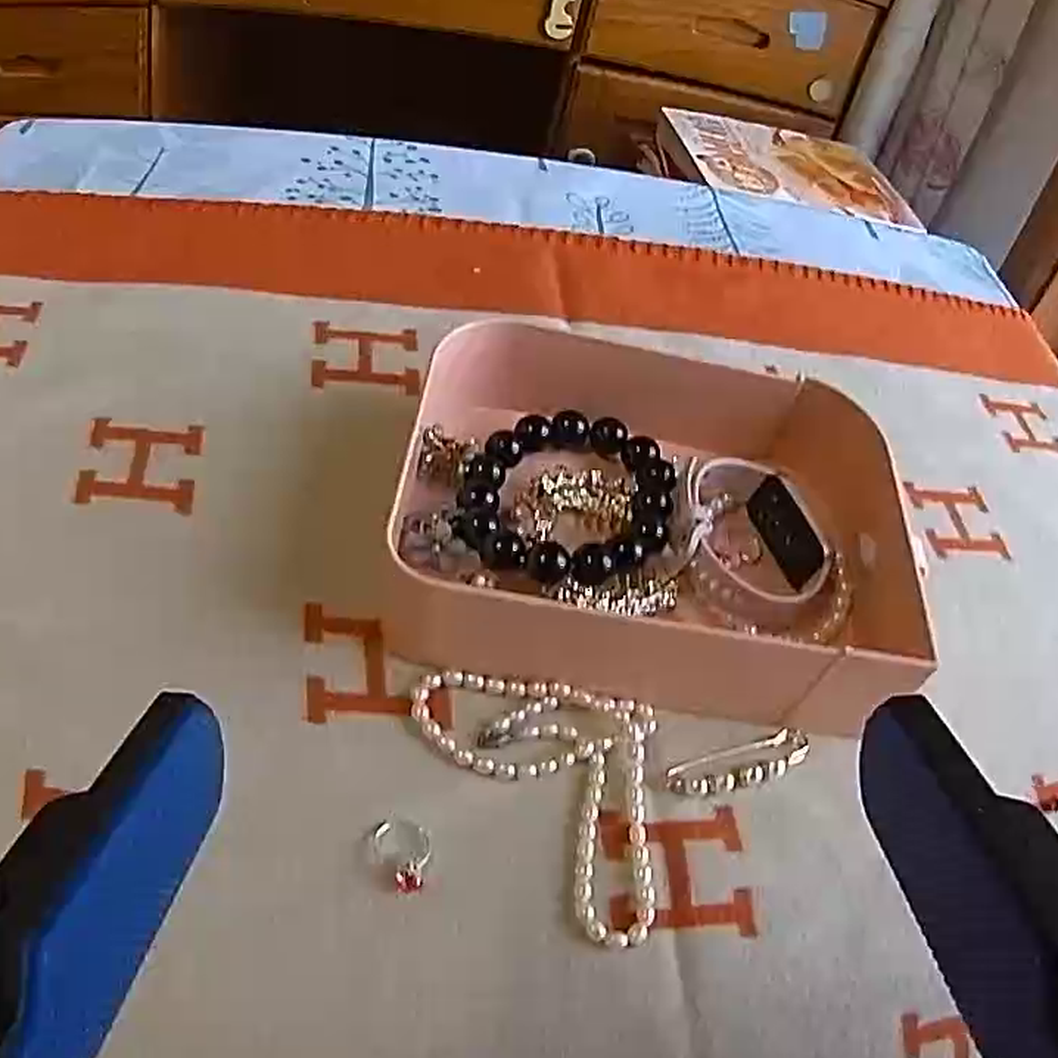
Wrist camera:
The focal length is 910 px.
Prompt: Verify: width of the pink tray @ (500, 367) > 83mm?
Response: Yep.

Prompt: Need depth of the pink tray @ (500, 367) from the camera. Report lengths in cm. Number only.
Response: 35.4

